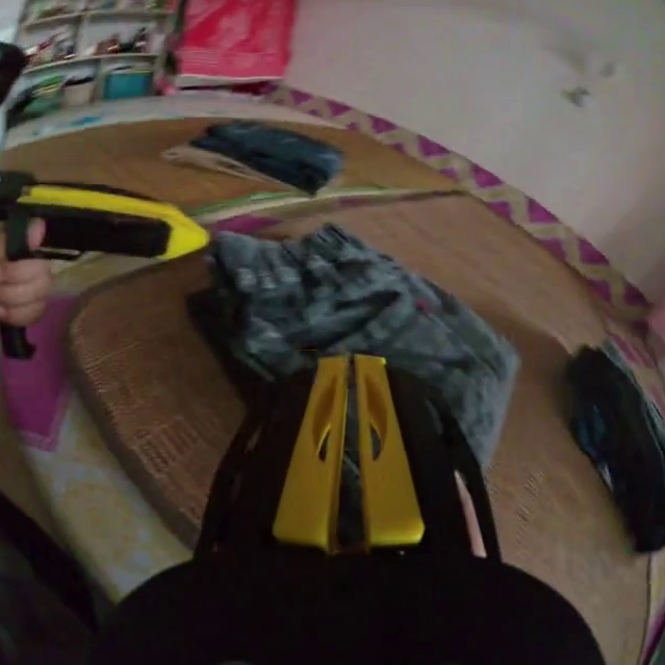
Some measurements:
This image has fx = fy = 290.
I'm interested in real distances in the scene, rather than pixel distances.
> Give me the direct distance from point (538, 311) to point (288, 196).
Around 26.7 in.
> Of point (517, 466) and point (538, 311), which lies nearer to the camera?
Going with point (517, 466).
> distance from camera to point (535, 332)?
Maybe 22.3 in.
> How much distance lies between point (441, 228) and point (608, 261), point to point?
They're about 54.7 in apart.
> farther from camera: point (288, 196) than point (608, 261)?
no
> Depth difference? point (441, 228) vs. point (572, 513).
Point (441, 228) is 21.8 in farther back.
